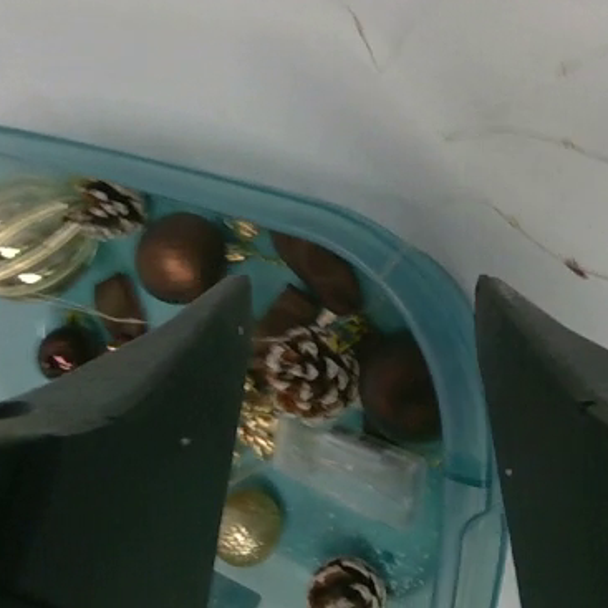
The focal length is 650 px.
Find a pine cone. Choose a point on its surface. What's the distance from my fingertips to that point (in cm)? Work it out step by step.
Where the fingertips would meet: pixel (353, 287), depth ~ 14.9 cm
Pine cone: pixel (347, 587), depth ~ 30.6 cm
Forward = object depth - fingertip depth = 30.6 - 14.9 = 15.7 cm
Right of the fingertips ~ -0.4 cm
Down from the fingertips ~ 16.2 cm
Total distance = sqrt(forward**2 + right**2 + down**2) = sqrt(15.7**2 + (-0.4)**2 + 16.2**2) = 22.6 cm
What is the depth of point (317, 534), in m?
0.349
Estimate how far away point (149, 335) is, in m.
0.104
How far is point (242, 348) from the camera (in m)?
0.148
